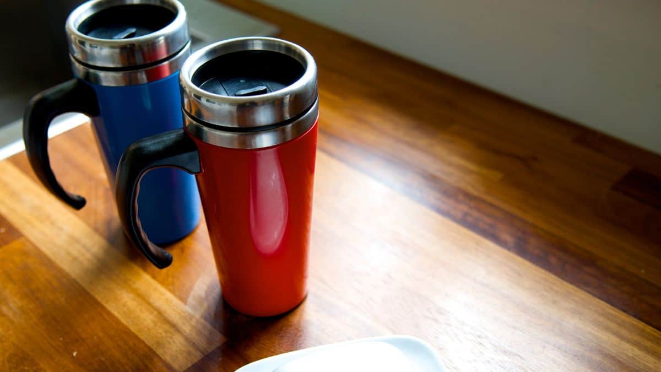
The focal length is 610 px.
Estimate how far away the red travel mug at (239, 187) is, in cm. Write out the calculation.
Endpoints: (243, 37), (243, 314)
True size ≈ 20.4 cm
Apparent size = 314 − 37 = 277 px
Distance = focal length × true size ÷ apparent size = 610 × 20.4 ÷ 277 = 44.9 cm
